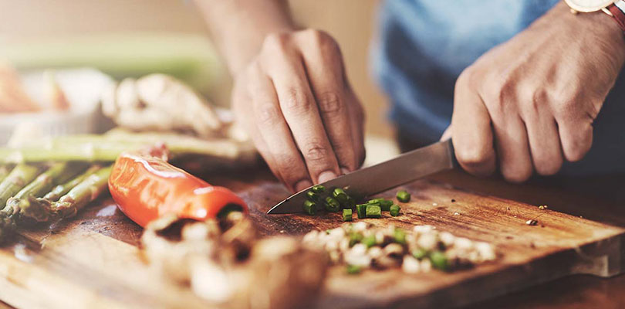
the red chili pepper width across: 51 mm.
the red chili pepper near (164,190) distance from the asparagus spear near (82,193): 112 mm.
